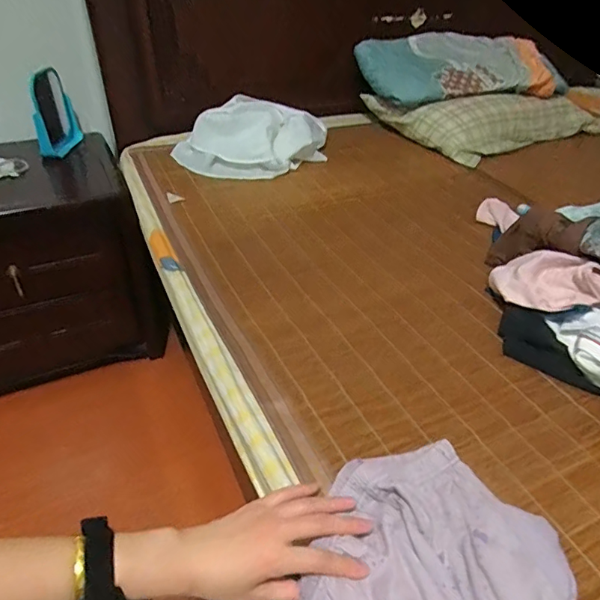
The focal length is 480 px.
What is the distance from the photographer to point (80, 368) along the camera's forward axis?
3.989ft

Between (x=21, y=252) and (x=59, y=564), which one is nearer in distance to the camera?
(x=59, y=564)

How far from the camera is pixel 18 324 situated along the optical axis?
104.6 centimetres

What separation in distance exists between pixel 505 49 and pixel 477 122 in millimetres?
303

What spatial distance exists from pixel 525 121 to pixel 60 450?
1396mm

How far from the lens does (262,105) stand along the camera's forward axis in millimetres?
1115

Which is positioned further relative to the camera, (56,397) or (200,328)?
(56,397)

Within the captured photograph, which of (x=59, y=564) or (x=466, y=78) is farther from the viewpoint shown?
(x=466, y=78)

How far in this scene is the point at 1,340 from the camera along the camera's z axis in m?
1.049

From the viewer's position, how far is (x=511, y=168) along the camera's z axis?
45.16 inches

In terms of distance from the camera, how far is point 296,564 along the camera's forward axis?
397mm

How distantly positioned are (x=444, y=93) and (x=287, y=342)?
0.899m

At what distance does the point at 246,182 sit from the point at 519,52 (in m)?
0.848

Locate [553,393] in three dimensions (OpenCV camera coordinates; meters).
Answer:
(0.315, 0.116, 0.598)

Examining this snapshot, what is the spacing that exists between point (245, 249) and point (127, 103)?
2.018 ft

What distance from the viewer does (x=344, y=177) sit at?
108.3 centimetres

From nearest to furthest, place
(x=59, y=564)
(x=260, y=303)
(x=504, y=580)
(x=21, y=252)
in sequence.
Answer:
(x=59, y=564) < (x=504, y=580) < (x=260, y=303) < (x=21, y=252)

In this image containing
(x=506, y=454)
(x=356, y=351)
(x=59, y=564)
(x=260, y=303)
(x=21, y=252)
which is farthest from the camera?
(x=21, y=252)

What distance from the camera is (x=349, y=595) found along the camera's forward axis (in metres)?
0.395

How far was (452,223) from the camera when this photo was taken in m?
0.923

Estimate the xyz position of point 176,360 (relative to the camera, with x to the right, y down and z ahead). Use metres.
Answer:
(-0.322, 0.160, 1.261)

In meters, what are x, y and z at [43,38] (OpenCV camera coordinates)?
(-0.545, -0.556, 1.025)

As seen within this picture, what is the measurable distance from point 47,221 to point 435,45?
1.096 m
